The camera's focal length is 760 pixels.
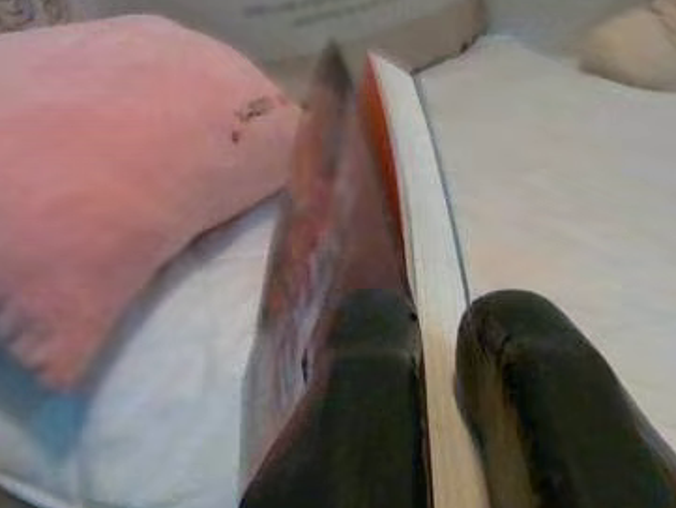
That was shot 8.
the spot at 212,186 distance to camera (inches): 22.4
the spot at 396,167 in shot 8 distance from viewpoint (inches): 5.6
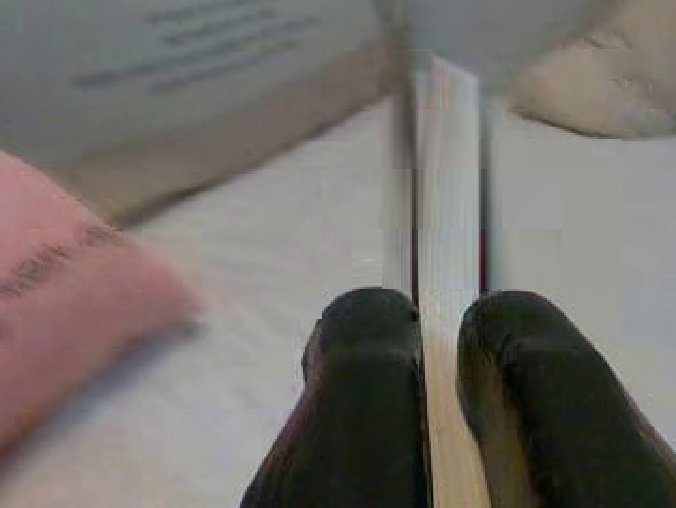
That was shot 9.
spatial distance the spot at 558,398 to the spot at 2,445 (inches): 15.2
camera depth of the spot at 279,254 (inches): 26.5
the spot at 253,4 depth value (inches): 33.4
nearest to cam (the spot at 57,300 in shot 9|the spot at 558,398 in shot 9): spot at 558,398 in shot 9
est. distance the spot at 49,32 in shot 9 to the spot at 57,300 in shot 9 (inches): 12.3
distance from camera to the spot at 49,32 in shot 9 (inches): 25.1
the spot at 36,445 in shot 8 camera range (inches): 18.5
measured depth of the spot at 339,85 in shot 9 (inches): 39.8
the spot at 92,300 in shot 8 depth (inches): 18.4
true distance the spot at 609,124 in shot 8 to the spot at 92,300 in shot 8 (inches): 28.9
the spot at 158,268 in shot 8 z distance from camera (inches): 22.1
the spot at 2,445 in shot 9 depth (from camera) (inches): 15.6
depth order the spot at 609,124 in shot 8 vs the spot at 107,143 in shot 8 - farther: spot at 609,124 in shot 8
